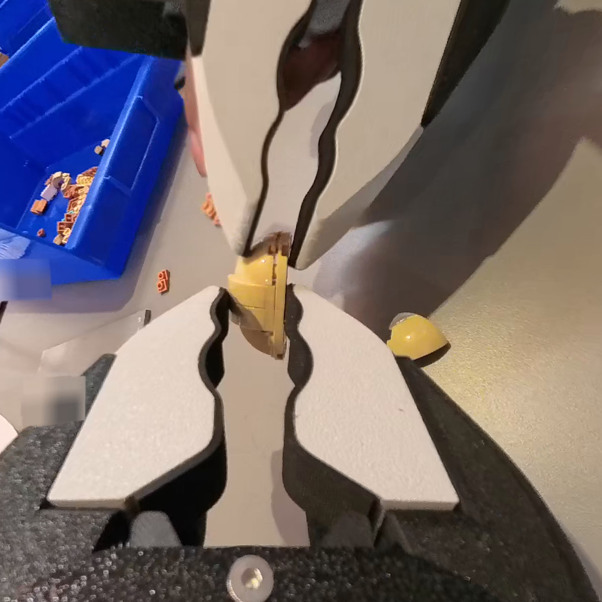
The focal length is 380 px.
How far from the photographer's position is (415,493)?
64mm

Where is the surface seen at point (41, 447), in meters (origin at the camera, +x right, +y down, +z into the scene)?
(-0.048, 0.027, 0.064)

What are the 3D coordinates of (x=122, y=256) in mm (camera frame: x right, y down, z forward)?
(-141, -33, 284)

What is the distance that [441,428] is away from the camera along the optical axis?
0.255 feet

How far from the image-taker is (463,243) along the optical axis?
0.563 feet

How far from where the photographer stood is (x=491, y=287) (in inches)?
6.23

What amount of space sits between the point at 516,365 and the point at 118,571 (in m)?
0.139

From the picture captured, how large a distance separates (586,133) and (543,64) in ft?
0.150

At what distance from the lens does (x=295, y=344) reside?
0.099 metres

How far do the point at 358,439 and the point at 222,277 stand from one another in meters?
0.176

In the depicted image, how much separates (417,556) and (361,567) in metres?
0.011

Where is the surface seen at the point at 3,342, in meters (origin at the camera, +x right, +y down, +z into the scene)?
(-0.300, 0.043, 0.346)

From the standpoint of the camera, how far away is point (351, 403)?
0.081 metres

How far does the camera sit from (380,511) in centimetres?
6.2

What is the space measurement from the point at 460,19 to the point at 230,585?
0.466 feet

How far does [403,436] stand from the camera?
2.93 inches

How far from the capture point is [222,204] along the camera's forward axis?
0.118 m
